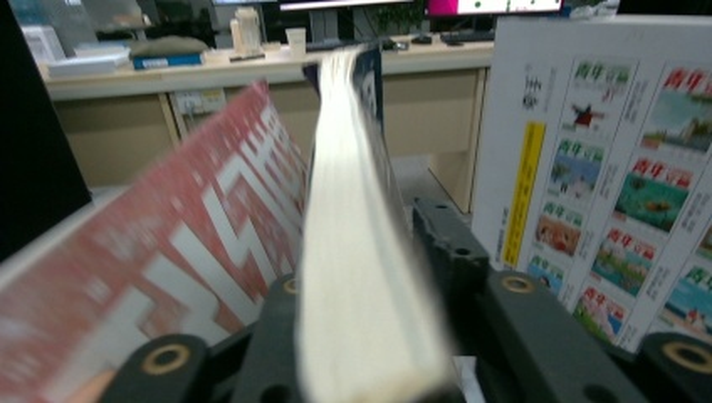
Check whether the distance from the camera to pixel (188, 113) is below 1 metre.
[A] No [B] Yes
A
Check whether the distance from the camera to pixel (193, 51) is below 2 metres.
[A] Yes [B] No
A
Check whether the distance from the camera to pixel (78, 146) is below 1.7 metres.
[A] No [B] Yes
B
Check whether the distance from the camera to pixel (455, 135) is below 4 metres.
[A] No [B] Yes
B
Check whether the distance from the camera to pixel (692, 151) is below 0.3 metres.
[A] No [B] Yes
B
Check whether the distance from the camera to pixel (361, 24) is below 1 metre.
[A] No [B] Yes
A
